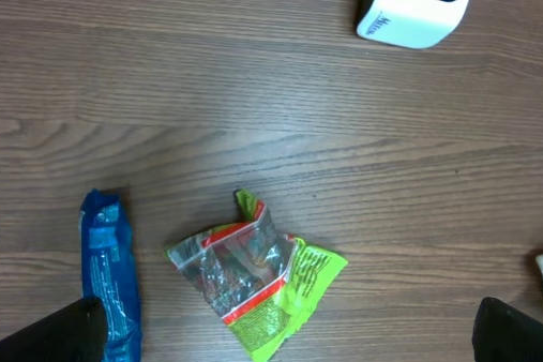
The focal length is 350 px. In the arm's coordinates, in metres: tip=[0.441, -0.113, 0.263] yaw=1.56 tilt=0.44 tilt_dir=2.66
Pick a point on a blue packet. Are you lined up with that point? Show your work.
Blue packet: at (108, 269)
Spot straight below the gripper: (229, 207)
Gap right in the image ≈ -0.106 m
Gap up in the image ≈ -0.048 m
Image right, in the arm's axes = (cos(yaw), sin(yaw)) = (cos(1.56), sin(1.56)) = (0.011, 1.000)
Image up, in the arm's axes = (-sin(yaw), cos(yaw)) = (-1.000, 0.011)
Move = gap right · image right + gap up · image up = -0.106 · (0.011, 1.000) + (-0.048) · (-1.000, 0.011) = (0.047, -0.107) m
New position = tip + move = (0.441, -0.113) + (0.047, -0.107) = (0.488, -0.220) m
Distance to move = √(0.047² + (-0.107)²) = 0.117 m
Lined up (within 0.02 m)? 0.117 ≥ 0.02, so no
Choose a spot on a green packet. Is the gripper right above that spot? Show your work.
Green packet: at (260, 274)
Spot straight below the gripper: (229, 207)
Gap right in the image ≈ 0.027 m
Gap up in the image ≈ -0.058 m
Image right, in the arm's axes = (cos(yaw), sin(yaw)) = (cos(1.56), sin(1.56)) = (0.011, 1.000)
Image up, in the arm's axes = (-sin(yaw), cos(yaw)) = (-1.000, 0.011)
Move = gap right · image right + gap up · image up = 0.027 · (0.011, 1.000) + (-0.058) · (-1.000, 0.011) = (0.058, 0.026) m
New position = tip + move = (0.441, -0.113) + (0.058, 0.026) = (0.499, -0.087) m
Distance to move = √(0.058² + 0.026²) = 0.064 m
Lined up (within 0.02 m)? 0.064 ≥ 0.02, so no
